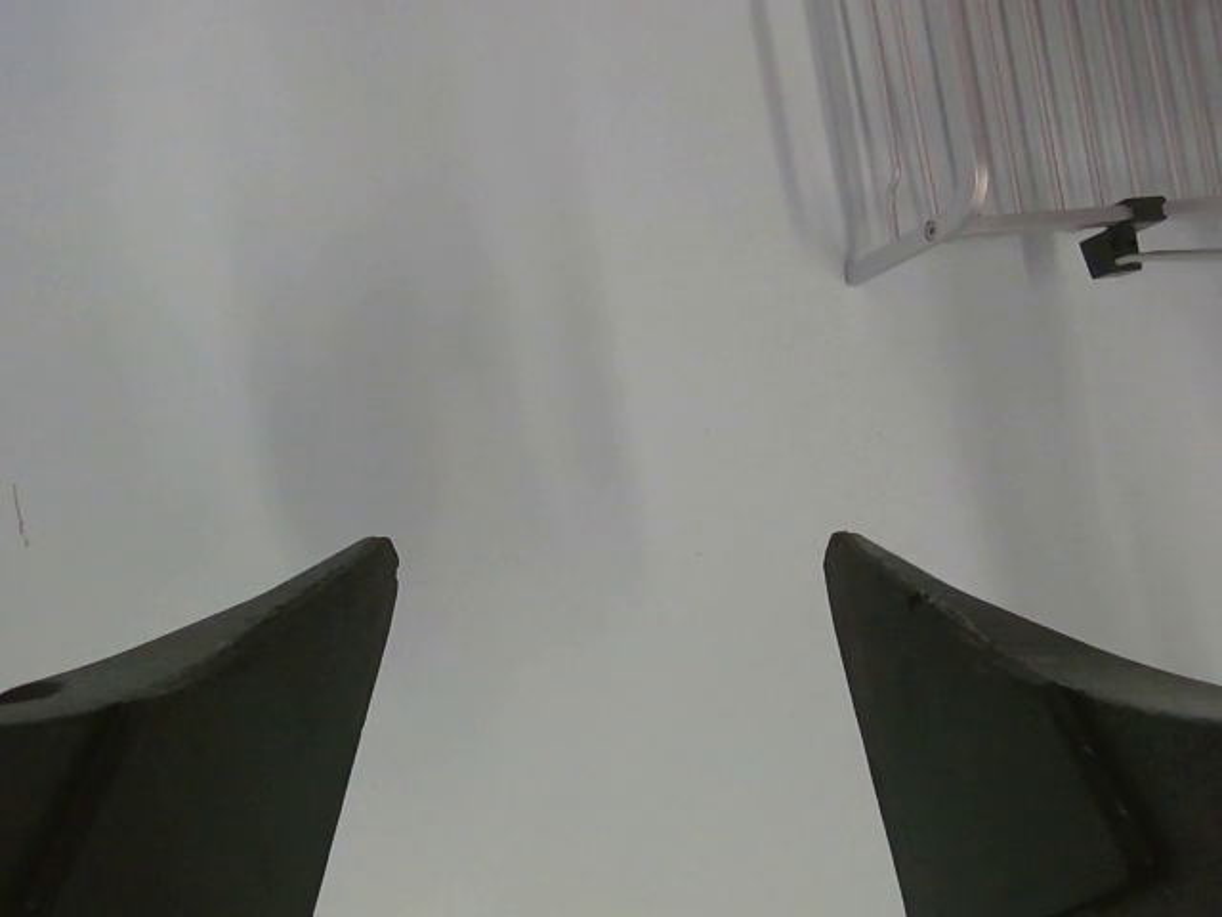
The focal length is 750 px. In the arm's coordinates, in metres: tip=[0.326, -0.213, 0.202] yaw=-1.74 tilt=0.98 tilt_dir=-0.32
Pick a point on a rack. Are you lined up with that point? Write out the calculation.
Rack: pixel (1117, 125)
Where the gripper would land, going straight down: (524, 538)
Offset right in the image ≈ 0.329 m
Offset up in the image ≈ 0.224 m
Image right, in the arm's axes = (cos(yaw), sin(yaw)) = (cos(-1.74), sin(-1.74)) = (-0.168, -0.986)
Image up, in the arm's axes = (-sin(yaw), cos(yaw)) = (0.986, -0.168)
Move = offset right × image right + offset up × image up = 0.329 × (-0.168, -0.986) + 0.224 × (0.986, -0.168) = (0.166, -0.362) m
New position = tip + move = (0.326, -0.213) + (0.166, -0.362) = (0.492, -0.575) m
Distance to move = √(0.166² + (-0.362)²) = 0.398 m
Lined up (within 0.02 m)? 0.398 ≥ 0.02, so no
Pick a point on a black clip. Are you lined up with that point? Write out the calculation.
Black clip: pixel (1114, 243)
Where the gripper would land, going straight down: (524, 538)
Offset right in the image ≈ 0.268 m
Offset up in the image ≈ 0.133 m
Image right, in the arm's axes = (cos(yaw), sin(yaw)) = (cos(-1.74), sin(-1.74)) = (-0.168, -0.986)
Image up, in the arm's axes = (-sin(yaw), cos(yaw)) = (0.986, -0.168)
Move = offset right × image right + offset up × image up = 0.268 × (-0.168, -0.986) + 0.133 × (0.986, -0.168) = (0.086, -0.287) m
New position = tip + move = (0.326, -0.213) + (0.086, -0.287) = (0.412, -0.500) m
Distance to move = √(0.086² + (-0.287)²) = 0.300 m
Lined up (within 0.02 m)? 0.300 ≥ 0.02, so no
